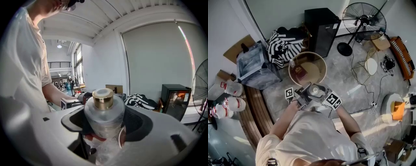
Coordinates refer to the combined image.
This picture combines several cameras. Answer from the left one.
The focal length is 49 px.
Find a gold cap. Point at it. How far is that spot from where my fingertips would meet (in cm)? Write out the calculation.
Where the fingertips would meet: pixel (101, 105), depth ≈ 10.7 cm
Gold cap: pixel (103, 99), depth ≈ 5.9 cm
Ahead = object depth − fingertip depth = 5.9 − 10.7 = -4.8 cm
Right of the fingertips ≈ 0.6 cm
Down from the fingertips ≈ -3.2 cm
Straight-line distance = √(ahead² + right² + down²) = √((-4.8)² + 0.6² + (-3.2)²) = 5.8 cm
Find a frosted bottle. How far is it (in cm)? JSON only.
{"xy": [105, 115], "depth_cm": 6.3}
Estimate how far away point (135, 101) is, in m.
0.73
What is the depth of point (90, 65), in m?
2.22
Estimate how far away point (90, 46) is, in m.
2.07
